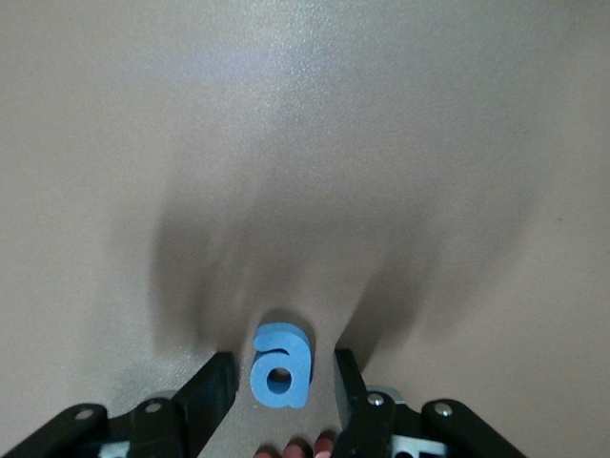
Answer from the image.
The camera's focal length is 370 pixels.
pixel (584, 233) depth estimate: 148mm.
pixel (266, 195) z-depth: 139mm.
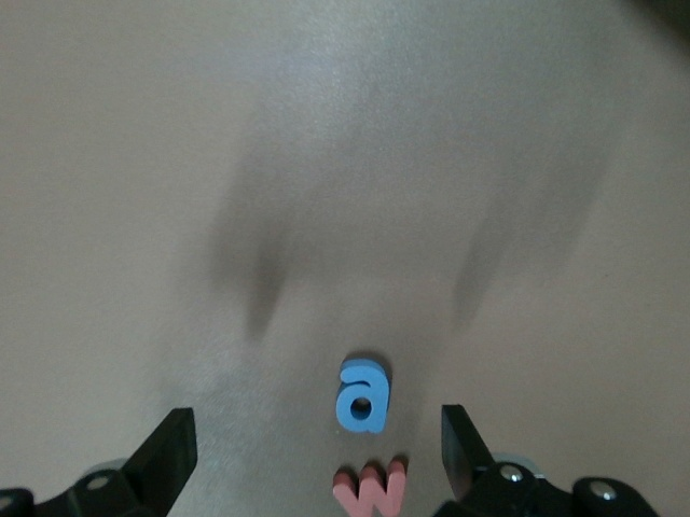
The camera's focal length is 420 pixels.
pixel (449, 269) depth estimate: 190mm.
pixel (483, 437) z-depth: 205mm.
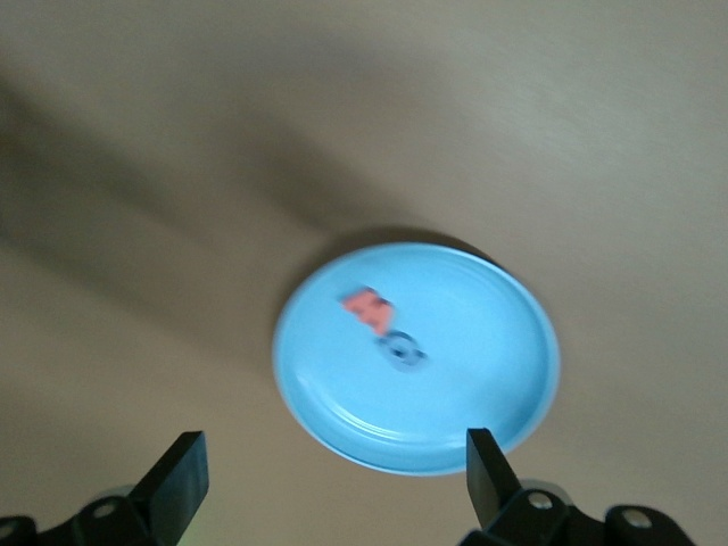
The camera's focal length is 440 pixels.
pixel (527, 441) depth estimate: 351mm.
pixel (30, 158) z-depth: 301mm.
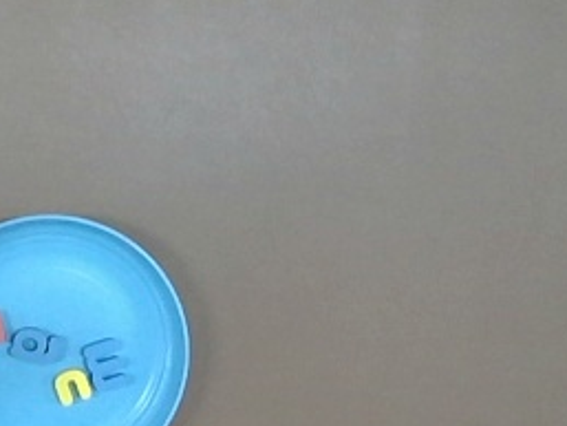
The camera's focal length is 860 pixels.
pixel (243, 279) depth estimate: 629mm.
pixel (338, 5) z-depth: 626mm.
